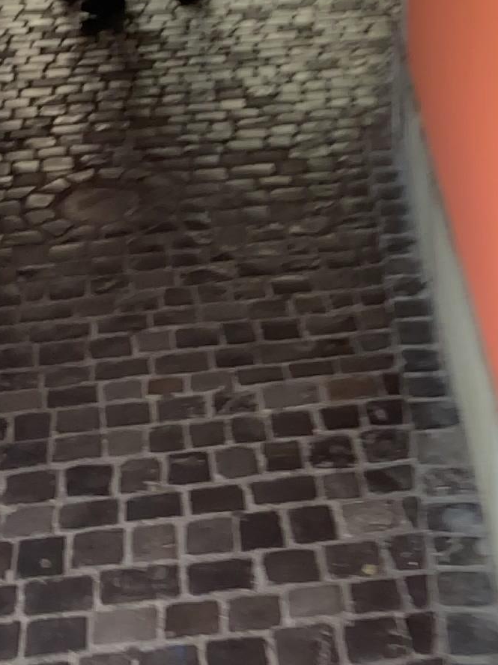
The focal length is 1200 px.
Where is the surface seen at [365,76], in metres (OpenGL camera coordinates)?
(0.40, 0.87, -4.05)

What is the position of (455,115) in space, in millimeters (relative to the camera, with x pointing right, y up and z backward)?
(404, 426, -2343)

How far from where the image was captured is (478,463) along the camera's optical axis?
215cm

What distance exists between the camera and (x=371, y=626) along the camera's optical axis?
192 centimetres

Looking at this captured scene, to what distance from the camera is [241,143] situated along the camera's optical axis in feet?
11.7

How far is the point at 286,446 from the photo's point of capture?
7.63ft

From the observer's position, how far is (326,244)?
3.00 meters

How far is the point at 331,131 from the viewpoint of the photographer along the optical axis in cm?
363

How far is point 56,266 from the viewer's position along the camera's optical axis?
9.73 ft

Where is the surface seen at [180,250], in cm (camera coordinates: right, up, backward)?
(-17, 21, -301)

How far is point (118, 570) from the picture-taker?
207 cm

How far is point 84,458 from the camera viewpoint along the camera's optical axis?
7.62 feet
